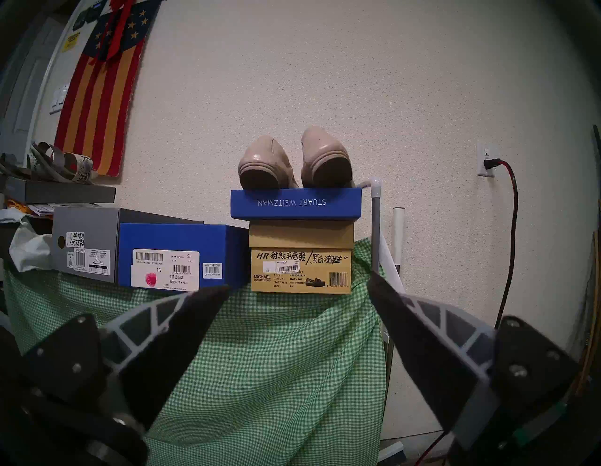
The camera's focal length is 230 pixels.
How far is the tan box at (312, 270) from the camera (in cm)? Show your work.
True size ~ 13.9 cm
Edges: (251, 269), (350, 271)
Size in the image = sqrt((350 - 251)**2 + (271 - 269)**2) = 99 px
Distance = focal length * true size / size in the image = 230 * 13.9 / 99 = 32.3 cm
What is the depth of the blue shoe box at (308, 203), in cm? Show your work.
True size ~ 16.5 cm
Edges: (230, 204), (361, 203)
Size in the image = sqrt((361 - 230)**2 + (204 - 203)**2) = 131 px
Distance = focal length * true size / size in the image = 230 * 16.5 / 131 = 29.0 cm
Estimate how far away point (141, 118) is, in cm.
64.7
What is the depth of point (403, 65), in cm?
62.6
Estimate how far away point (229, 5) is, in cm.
62.6
